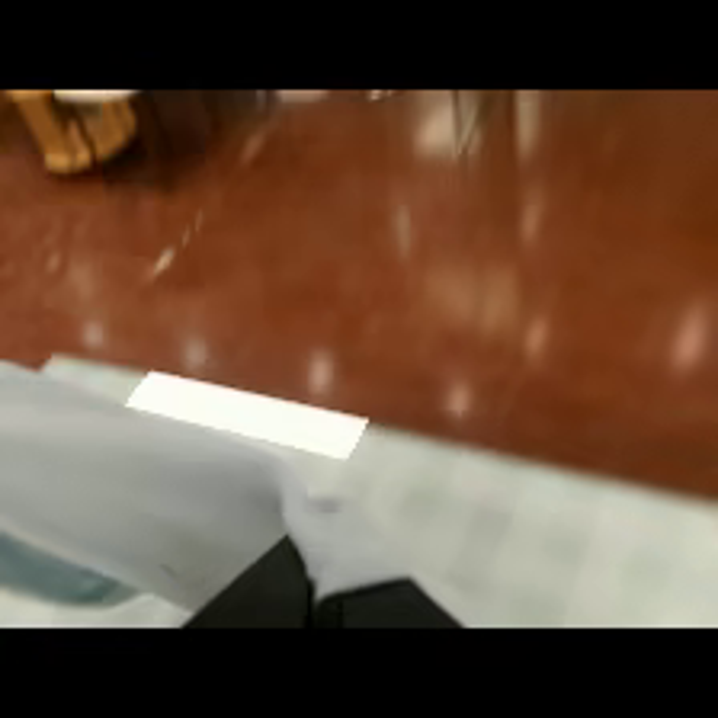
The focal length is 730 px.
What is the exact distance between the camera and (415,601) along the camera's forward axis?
0.470 ft

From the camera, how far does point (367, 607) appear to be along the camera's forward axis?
0.462 feet
